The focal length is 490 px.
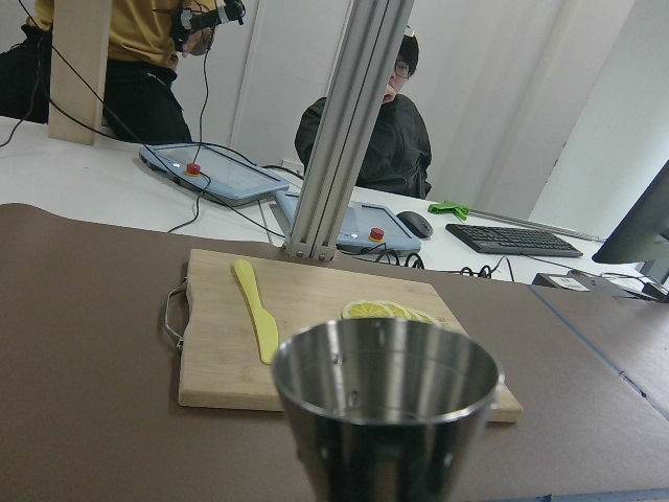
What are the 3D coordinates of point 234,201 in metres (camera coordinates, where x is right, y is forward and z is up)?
(-0.210, 1.017, 0.110)

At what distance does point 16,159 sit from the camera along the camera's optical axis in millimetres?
932

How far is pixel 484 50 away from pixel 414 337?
9.137 ft

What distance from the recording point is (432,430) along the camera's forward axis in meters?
0.18

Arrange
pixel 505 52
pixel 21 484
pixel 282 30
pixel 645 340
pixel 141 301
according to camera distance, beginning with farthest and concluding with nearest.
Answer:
pixel 505 52, pixel 282 30, pixel 645 340, pixel 141 301, pixel 21 484

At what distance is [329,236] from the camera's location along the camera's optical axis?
0.66 m

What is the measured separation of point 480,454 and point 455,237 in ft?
2.93

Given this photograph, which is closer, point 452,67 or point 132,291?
point 132,291

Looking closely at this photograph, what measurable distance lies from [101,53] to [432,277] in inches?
33.63

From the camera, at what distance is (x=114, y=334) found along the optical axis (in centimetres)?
43.2

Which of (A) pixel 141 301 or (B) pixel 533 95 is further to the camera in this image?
(B) pixel 533 95

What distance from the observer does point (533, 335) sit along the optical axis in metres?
0.68

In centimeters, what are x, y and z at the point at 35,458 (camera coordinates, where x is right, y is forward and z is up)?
(-19.3, 31.0, -13.2)

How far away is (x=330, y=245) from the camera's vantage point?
0.67 m

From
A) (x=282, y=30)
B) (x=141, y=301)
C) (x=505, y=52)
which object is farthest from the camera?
(x=505, y=52)

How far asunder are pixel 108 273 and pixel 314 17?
2161 millimetres

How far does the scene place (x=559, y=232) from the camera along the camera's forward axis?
164.0 centimetres

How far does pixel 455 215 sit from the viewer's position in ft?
4.76

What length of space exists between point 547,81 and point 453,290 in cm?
205.2

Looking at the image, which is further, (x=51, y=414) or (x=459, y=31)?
(x=459, y=31)

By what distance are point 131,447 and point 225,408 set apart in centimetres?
7.7

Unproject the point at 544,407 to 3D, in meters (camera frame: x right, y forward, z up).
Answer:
(0.227, 0.527, -0.167)

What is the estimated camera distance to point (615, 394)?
1.947ft
